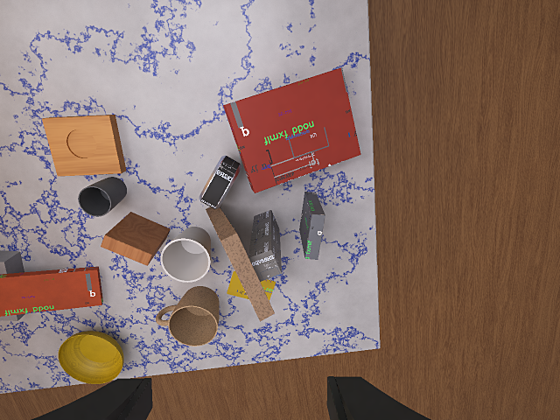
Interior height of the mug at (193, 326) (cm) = 7.4
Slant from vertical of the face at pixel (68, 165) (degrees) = 90
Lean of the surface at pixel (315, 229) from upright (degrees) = 90
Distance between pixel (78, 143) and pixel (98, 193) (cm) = 8.7
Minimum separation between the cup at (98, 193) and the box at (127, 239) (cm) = 2.3
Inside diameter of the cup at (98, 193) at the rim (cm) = 4.7
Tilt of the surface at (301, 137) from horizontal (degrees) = 14
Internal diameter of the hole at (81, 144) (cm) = 4.7
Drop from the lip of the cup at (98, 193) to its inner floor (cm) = 6.3
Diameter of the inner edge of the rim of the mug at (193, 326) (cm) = 8.4
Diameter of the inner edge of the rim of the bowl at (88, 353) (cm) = 12.2
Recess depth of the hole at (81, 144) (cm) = 0.4
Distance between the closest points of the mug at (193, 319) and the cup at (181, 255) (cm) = 4.8
